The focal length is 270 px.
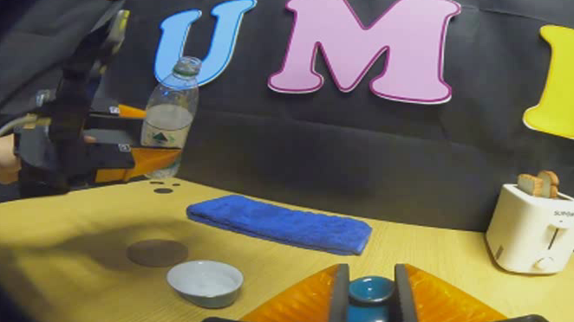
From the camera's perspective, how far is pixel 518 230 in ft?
0.84

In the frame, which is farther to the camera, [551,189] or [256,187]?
[256,187]

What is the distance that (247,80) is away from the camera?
57.9 cm

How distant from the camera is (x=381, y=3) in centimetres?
41.3

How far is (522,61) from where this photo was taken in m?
0.31

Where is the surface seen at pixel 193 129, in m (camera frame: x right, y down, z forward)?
(-0.271, -0.102, 0.694)

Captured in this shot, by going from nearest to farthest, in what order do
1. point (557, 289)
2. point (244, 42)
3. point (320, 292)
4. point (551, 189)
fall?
point (320, 292) < point (557, 289) < point (551, 189) < point (244, 42)

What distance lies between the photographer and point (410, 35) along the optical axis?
40.6 centimetres

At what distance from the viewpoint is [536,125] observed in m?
0.33

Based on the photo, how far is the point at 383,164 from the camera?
19.38 inches

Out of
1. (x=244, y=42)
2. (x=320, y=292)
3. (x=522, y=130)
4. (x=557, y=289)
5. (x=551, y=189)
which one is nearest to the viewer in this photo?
(x=320, y=292)

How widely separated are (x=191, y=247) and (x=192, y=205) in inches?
5.65

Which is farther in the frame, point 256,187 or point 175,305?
point 256,187

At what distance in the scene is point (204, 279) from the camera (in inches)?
10.25

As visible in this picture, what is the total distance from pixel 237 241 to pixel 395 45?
19.29 inches

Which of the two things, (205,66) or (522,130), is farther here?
(205,66)

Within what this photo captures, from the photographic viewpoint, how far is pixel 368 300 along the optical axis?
101mm

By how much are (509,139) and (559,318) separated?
0.39 metres

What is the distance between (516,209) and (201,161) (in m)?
0.73

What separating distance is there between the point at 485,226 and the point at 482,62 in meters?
0.40

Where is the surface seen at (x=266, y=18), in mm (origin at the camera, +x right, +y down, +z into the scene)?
(-82, -380, 529)

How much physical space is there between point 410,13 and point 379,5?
0.07 m

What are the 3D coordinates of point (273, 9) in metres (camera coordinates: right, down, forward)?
(-0.070, -0.408, 0.518)
